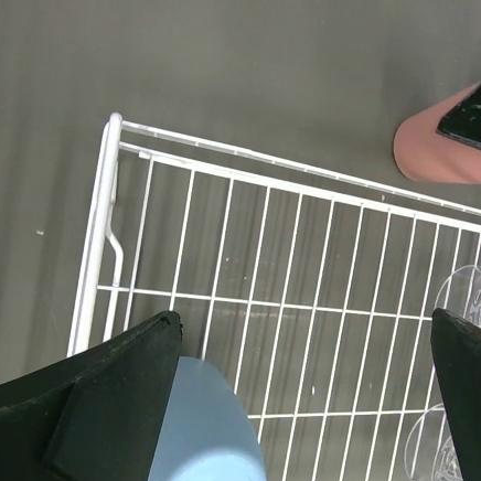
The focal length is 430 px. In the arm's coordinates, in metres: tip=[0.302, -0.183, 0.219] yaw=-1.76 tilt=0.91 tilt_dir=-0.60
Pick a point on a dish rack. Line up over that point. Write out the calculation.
Dish rack: at (301, 273)
Going straight down, the gripper lands at: (188, 276)
Gap right in the image ≈ 0.095 m
Gap up in the image ≈ -0.002 m
Image right, in the arm's axes = (cos(yaw), sin(yaw)) = (cos(-1.76), sin(-1.76)) = (-0.188, -0.982)
Image up, in the arm's axes = (-sin(yaw), cos(yaw)) = (0.982, -0.188)
Move = gap right · image right + gap up · image up = 0.095 · (-0.188, -0.982) + (-0.002) · (0.982, -0.188) = (-0.020, -0.093) m
New position = tip + move = (0.302, -0.183) + (-0.020, -0.093) = (0.282, -0.276) m
Length of the move = √((-0.020)² + (-0.093)²) = 0.095 m
Already lined up (within 0.02 m)? 0.095 ≥ 0.02, so no
